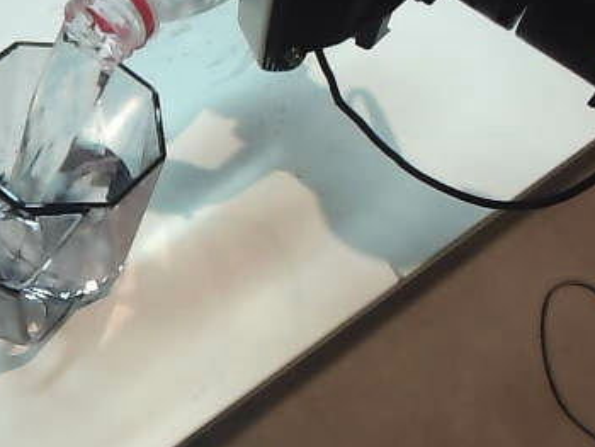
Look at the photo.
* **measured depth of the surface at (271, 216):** 42.2 centimetres
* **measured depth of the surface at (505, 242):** 119.0 centimetres
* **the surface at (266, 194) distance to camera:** 42.9 centimetres
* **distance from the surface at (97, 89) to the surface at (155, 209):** 10.5 centimetres
